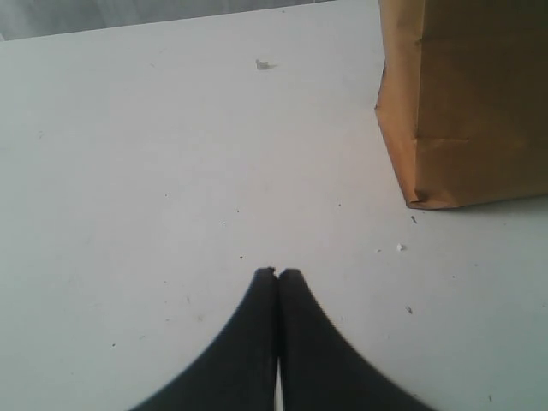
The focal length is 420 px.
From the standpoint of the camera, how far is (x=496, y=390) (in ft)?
0.728

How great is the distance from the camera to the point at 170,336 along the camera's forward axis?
0.265 m

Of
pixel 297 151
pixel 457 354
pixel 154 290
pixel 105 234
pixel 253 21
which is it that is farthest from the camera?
pixel 253 21

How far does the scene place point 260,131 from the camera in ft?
1.389

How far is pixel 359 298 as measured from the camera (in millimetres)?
270

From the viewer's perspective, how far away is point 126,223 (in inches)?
13.58

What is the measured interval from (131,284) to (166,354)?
64 millimetres

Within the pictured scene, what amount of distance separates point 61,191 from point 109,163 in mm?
49

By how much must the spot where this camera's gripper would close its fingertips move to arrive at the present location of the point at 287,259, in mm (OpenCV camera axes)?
(9, 20, 180)

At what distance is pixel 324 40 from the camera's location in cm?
56.9

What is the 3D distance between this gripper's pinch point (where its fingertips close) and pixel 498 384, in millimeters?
173

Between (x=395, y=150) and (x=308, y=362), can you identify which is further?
(x=395, y=150)

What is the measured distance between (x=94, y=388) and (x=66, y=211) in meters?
0.170

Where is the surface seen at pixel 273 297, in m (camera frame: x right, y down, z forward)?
(0.000, 0.025, 0.097)

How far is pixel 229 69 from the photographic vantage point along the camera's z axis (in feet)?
1.752

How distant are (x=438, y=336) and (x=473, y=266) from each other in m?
0.060

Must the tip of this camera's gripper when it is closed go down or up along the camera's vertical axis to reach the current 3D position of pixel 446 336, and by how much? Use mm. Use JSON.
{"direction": "down", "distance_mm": 55}

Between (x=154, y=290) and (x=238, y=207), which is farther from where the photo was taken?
(x=238, y=207)

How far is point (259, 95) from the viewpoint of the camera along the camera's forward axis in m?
0.478

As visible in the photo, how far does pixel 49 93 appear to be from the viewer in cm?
53.7

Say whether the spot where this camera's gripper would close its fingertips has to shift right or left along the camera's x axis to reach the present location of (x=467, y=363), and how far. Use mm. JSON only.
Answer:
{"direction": "right", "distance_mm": 106}

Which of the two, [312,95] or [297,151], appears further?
[312,95]

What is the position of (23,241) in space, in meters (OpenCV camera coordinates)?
(-0.200, 0.044, 0.342)

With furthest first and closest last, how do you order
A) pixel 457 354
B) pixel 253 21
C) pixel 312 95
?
pixel 253 21, pixel 312 95, pixel 457 354

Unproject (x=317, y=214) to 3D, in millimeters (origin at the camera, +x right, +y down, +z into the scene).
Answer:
(35, 22, 329)

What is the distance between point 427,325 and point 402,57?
170 mm

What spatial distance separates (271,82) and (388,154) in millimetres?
186
